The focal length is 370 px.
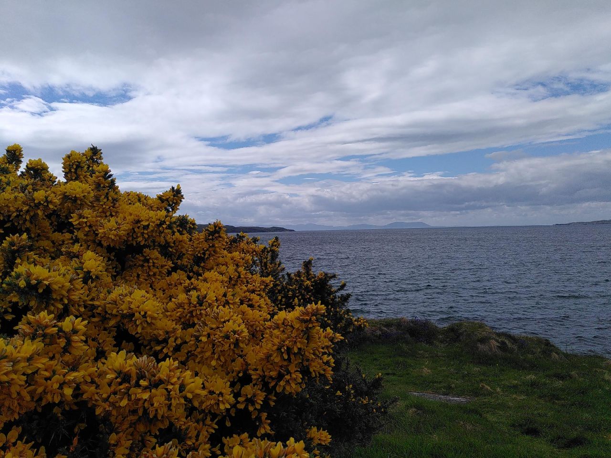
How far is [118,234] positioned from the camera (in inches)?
202

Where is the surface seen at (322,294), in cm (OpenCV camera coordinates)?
(56, 216, 1231)

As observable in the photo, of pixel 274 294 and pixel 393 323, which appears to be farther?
pixel 393 323

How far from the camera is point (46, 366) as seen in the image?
2871 mm

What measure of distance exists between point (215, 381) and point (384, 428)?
8.84 metres

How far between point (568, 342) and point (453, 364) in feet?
35.6

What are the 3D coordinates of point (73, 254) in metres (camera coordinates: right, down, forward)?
(-3.16, 0.34, 5.05)

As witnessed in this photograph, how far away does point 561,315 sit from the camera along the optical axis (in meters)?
30.2

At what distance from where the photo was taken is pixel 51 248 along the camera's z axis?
557cm

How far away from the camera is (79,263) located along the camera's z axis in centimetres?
444

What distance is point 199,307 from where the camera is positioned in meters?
4.31

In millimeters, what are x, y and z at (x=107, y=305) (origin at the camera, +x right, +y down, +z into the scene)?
(-2042, 791, 3828)

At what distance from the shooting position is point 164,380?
290 centimetres

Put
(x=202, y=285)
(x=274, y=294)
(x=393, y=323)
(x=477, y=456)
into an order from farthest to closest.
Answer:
(x=393, y=323) → (x=274, y=294) → (x=477, y=456) → (x=202, y=285)

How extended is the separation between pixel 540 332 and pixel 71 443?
29.9 m

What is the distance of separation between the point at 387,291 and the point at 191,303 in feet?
128

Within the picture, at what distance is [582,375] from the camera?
1631cm

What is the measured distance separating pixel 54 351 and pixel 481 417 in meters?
12.8

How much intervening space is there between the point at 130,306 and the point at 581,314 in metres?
36.8

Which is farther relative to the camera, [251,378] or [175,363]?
[251,378]

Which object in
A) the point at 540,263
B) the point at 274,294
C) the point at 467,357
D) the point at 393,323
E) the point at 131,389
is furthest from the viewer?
the point at 540,263

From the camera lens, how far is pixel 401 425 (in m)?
10.9

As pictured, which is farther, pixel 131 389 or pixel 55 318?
pixel 55 318
